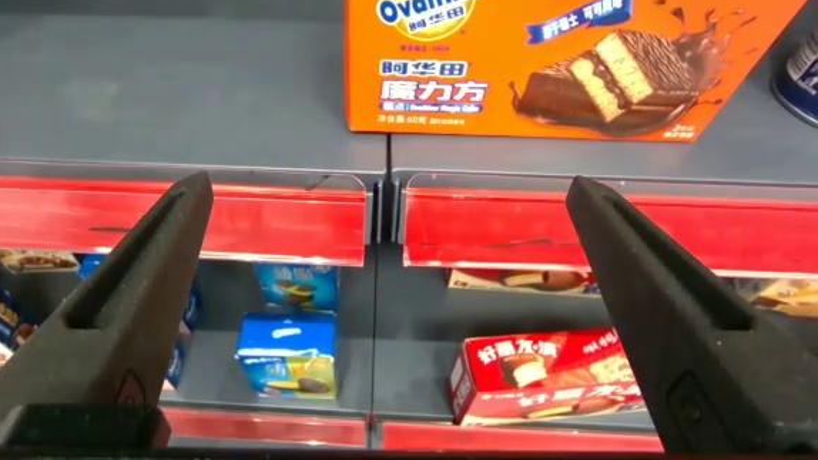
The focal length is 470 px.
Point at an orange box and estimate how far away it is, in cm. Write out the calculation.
Position in the image: (572, 42)
Endpoints: (348, 44), (770, 44)
Apparent size = 770 - 348 = 422 px
Real size: about 17.2 cm
Distance = focal length * real size / apparent size = 470 * 17.2 / 422 = 19.2 cm
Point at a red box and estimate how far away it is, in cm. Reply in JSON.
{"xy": [527, 376], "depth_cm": 45.6}
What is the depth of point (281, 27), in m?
0.301
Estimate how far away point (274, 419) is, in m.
0.535
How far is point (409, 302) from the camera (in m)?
0.616
